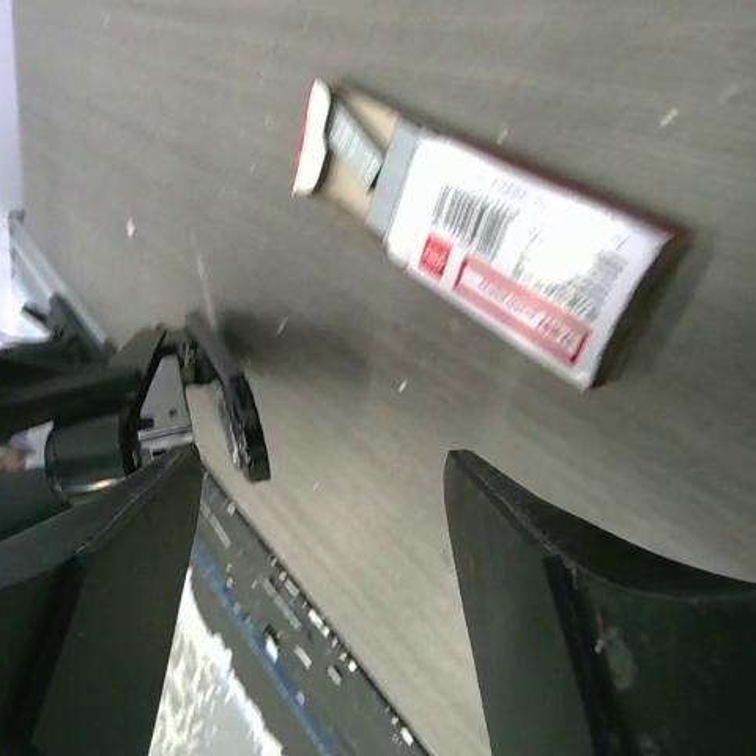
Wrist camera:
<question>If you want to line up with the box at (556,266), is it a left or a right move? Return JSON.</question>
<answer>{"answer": "right"}</answer>
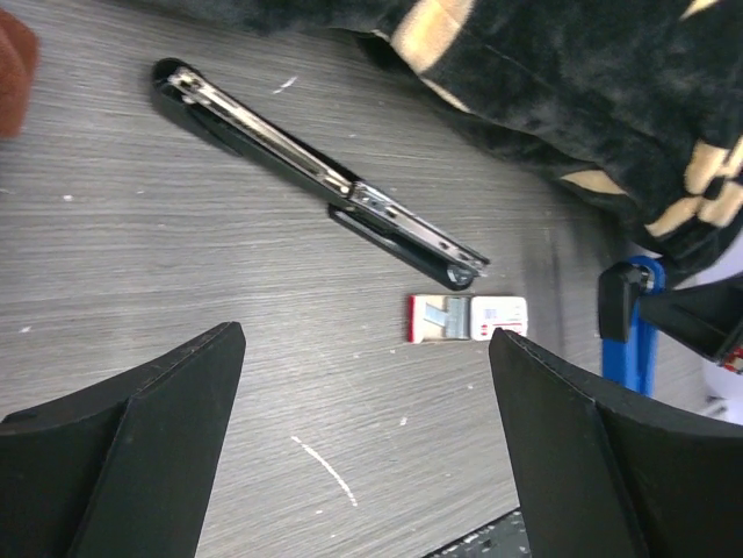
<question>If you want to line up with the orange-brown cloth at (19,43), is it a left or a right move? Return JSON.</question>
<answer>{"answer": "left"}</answer>
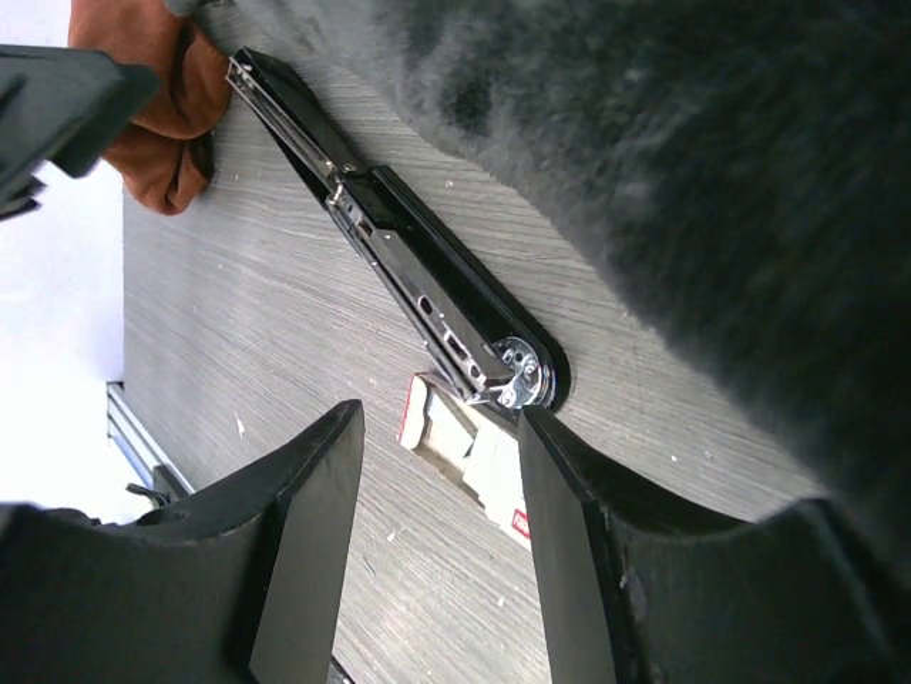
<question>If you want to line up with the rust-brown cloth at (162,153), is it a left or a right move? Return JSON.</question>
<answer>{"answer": "left"}</answer>
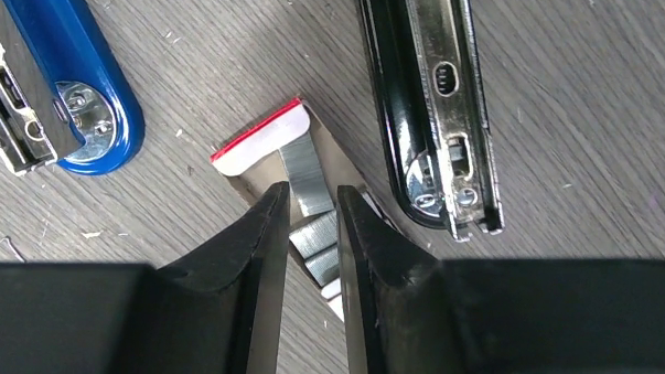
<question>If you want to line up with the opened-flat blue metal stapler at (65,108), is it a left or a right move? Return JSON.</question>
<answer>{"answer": "left"}</answer>
